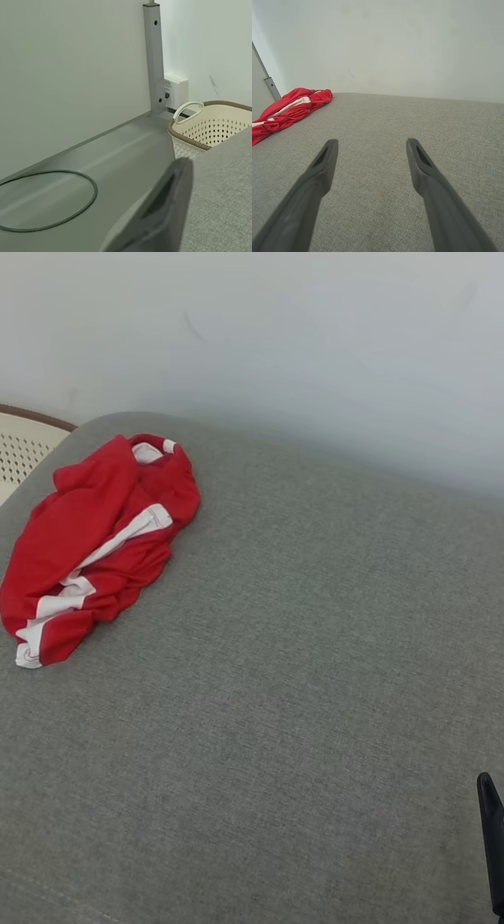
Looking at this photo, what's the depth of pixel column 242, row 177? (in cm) 33.4 centimeters.
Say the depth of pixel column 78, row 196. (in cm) 89.3 centimeters.
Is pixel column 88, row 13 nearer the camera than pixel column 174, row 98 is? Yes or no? Yes.
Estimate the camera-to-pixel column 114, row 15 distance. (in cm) 90.6 centimeters.
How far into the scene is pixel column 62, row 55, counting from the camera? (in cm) 85.0 centimeters.
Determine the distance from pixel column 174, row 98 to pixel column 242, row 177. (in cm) 70.7 centimeters.
